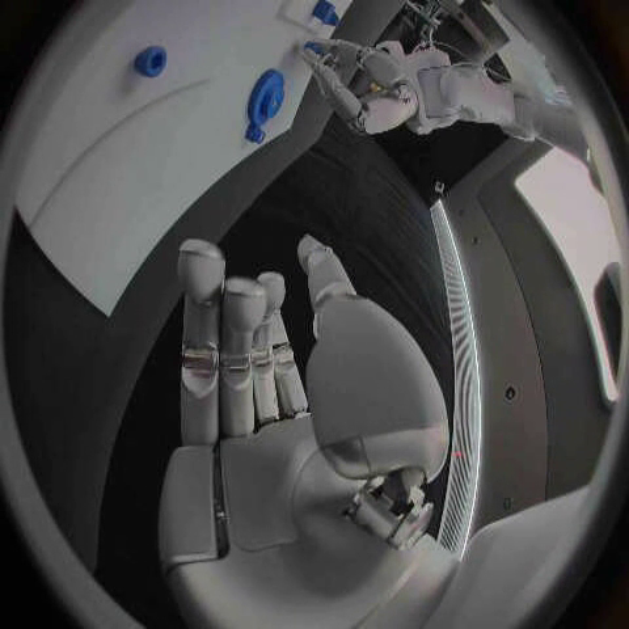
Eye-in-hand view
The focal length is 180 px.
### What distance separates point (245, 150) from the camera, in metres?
That's 0.20 metres.

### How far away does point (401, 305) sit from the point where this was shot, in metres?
Its depth is about 1.04 metres.

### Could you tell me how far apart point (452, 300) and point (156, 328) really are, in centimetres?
Somewhere around 206 centimetres.

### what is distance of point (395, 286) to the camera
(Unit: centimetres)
Somewhere near 108 centimetres.

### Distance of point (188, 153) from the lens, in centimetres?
Maybe 11 centimetres.

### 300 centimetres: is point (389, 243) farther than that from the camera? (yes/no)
no

